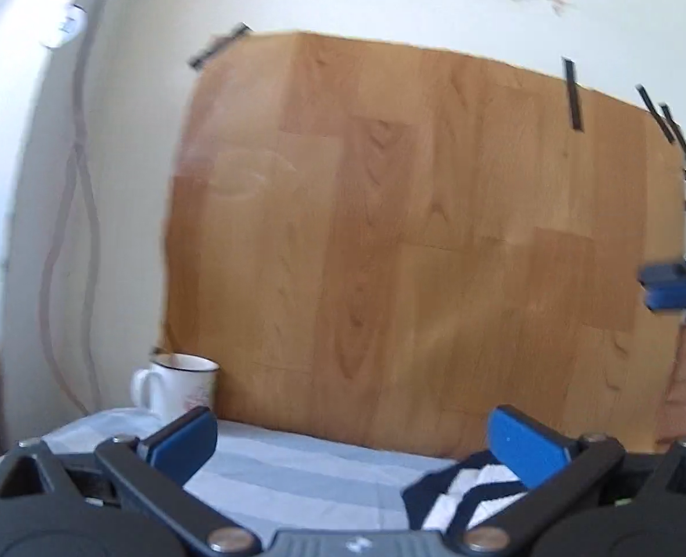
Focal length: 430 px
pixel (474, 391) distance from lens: 21.2 in
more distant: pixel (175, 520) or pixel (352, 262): pixel (352, 262)
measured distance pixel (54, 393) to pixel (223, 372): 13.3 in
